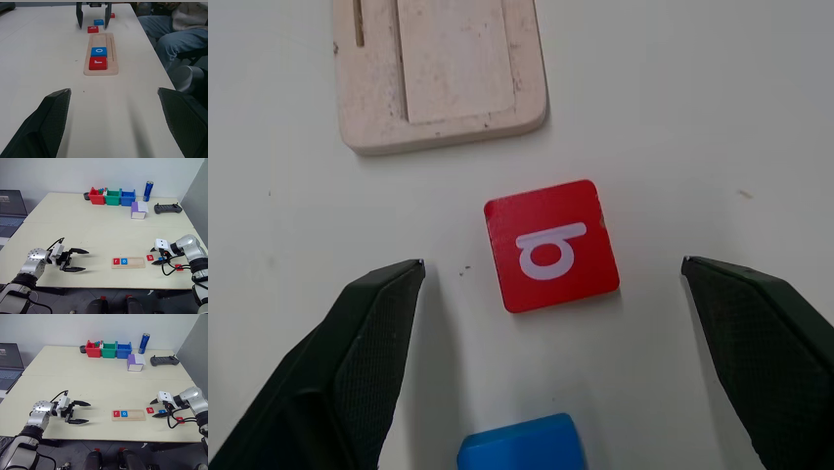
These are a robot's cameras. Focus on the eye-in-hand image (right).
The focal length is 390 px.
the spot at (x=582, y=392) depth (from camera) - 4.6 in
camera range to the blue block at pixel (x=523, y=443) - 4.1 in
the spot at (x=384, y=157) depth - 5.0 in
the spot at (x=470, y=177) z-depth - 5.0 in
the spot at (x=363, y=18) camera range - 4.9 in
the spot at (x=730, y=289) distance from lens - 3.2 in
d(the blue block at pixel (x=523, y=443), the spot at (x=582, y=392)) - 0.9 in
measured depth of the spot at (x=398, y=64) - 5.0 in
